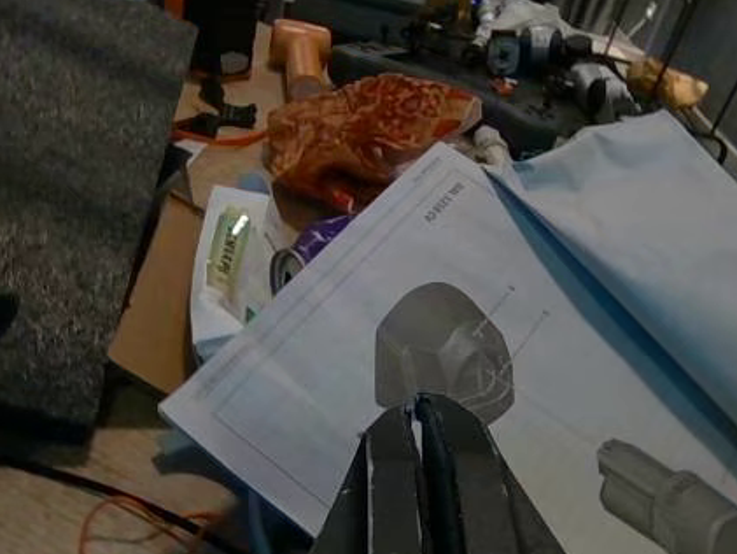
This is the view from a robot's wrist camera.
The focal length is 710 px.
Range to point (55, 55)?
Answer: about 30.8 cm
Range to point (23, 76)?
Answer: about 29.4 cm
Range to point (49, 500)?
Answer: about 21.9 cm
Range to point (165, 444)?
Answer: about 24.6 cm
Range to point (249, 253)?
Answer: about 31.3 cm
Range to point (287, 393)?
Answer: about 18.3 cm
